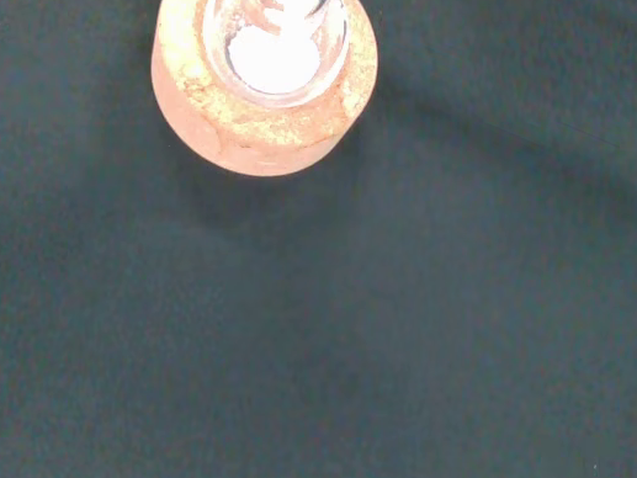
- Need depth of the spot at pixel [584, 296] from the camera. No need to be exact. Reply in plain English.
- 0.31 metres.
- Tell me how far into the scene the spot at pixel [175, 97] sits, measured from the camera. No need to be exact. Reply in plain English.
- 0.26 metres.
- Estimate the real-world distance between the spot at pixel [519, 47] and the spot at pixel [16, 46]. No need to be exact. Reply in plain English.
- Around 0.21 metres, point to point.
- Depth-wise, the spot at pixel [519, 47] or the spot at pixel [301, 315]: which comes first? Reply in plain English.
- The spot at pixel [301, 315] is closer.
